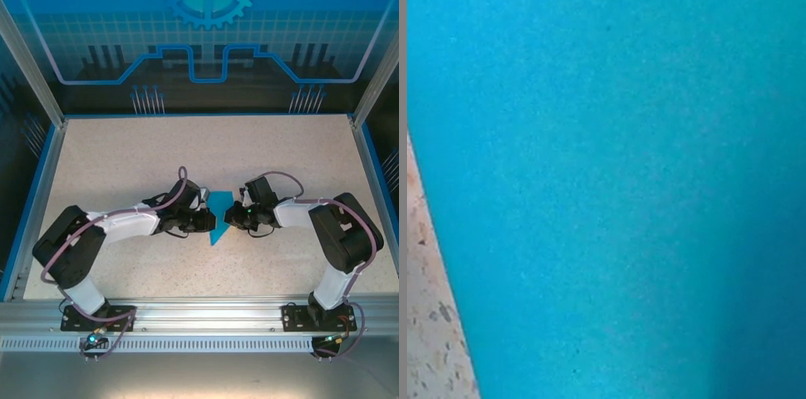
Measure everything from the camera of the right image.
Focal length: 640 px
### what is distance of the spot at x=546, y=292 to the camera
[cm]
Roughly 11.4 centimeters.

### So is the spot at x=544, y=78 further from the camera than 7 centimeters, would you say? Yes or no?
yes

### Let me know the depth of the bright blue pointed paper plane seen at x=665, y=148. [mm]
About 87 millimeters.

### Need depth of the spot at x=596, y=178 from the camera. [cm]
The depth is 9.8 centimeters.

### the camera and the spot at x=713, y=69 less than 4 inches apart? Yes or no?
yes

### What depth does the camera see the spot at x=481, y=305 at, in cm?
Depth: 13.1 centimeters.

